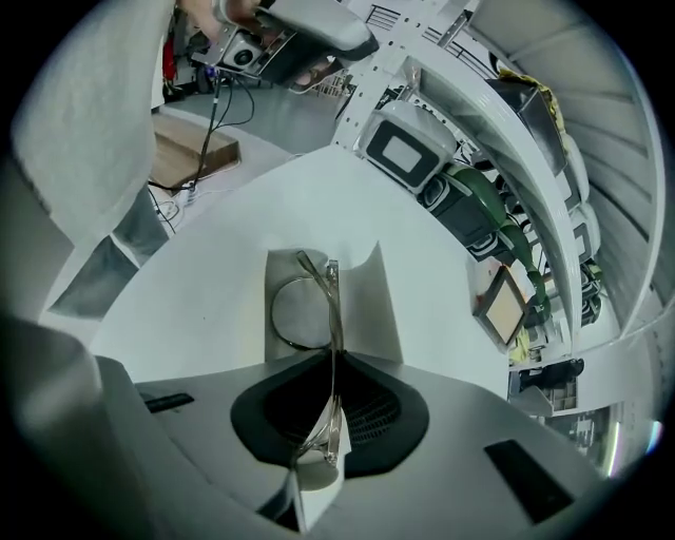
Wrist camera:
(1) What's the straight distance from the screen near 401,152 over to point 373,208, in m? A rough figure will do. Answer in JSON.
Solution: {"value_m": 0.42}
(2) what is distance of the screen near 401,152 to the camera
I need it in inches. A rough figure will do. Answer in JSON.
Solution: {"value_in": 18}
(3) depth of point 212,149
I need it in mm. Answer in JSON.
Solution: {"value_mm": 878}
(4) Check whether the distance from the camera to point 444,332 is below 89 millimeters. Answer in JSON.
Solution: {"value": false}
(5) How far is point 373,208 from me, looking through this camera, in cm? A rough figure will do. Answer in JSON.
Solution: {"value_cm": 22}
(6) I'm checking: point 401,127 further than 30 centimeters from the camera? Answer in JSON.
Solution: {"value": true}
